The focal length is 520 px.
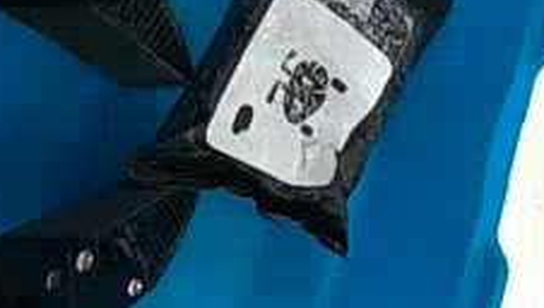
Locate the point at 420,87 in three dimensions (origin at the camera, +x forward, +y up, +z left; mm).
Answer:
(230, 30, -68)

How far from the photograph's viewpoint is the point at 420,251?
20.8 cm

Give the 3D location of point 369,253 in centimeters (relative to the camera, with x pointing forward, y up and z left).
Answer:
(22.7, -4.3, -4.3)

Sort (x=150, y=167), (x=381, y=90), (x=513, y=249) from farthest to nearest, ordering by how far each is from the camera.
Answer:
(x=513, y=249), (x=381, y=90), (x=150, y=167)

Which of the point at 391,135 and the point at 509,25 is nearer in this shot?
the point at 509,25

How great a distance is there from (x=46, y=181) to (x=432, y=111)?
0.15 m

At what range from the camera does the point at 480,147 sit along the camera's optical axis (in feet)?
0.66

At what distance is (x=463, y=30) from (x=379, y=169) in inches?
2.91

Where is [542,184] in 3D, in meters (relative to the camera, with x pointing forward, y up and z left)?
(0.304, -0.020, -0.168)

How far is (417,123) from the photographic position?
0.741 feet

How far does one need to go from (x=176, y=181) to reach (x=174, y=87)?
0.139 feet

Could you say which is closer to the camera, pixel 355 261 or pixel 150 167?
pixel 150 167

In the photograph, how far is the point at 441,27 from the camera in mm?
228

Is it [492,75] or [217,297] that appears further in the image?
[217,297]

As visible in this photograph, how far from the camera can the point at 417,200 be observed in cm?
21.5

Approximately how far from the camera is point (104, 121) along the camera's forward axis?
0.20 m

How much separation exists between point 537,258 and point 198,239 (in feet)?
0.69

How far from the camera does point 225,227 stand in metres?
0.23

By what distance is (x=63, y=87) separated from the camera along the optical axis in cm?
19.4

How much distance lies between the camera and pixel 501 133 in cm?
19.5

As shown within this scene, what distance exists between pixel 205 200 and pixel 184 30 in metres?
0.07

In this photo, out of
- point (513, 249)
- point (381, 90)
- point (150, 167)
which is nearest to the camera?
point (150, 167)

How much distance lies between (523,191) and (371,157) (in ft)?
0.40
